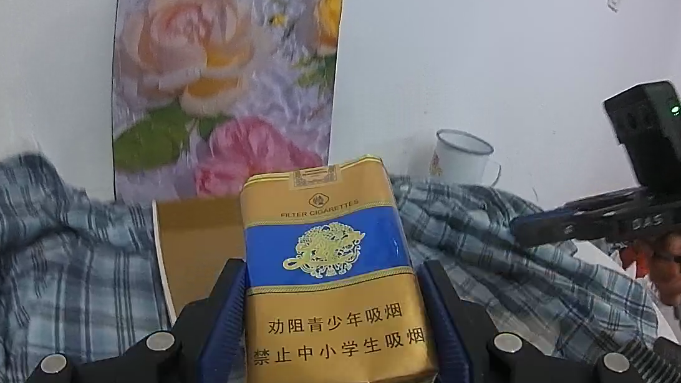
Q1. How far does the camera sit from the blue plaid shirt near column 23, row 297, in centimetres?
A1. 25.6

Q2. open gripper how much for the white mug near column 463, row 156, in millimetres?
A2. 93

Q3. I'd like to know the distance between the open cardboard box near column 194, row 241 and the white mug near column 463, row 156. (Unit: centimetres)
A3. 43.0

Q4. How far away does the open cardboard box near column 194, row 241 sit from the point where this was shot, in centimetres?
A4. 40.8

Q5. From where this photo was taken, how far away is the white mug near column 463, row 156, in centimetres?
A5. 60.7

